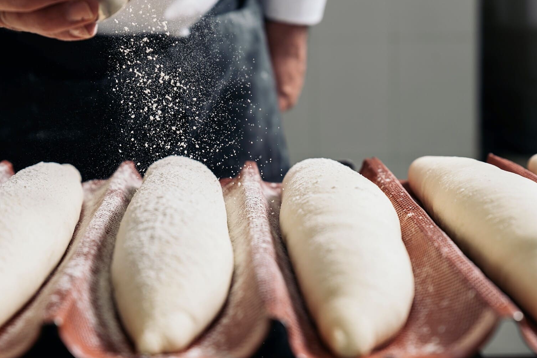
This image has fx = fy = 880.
Estimate the distance that separates the elongated baguette dough at pixel 347,254 and the point at 95,72. Give it in inches. Leave out the unit.
Answer:
13.0
distance from the point at 182,87 to the point at 194,80, in inches? Leave out the unit.
Answer:
0.5
Compute the depth of the elongated baguette dough at pixel 347,254 in camera coordinates. Give it in inches. Leave out the unit.
Answer:
22.3
Say the depth of the point at 196,48. Give it in inches. Leave out the unit.
Answer:
30.3
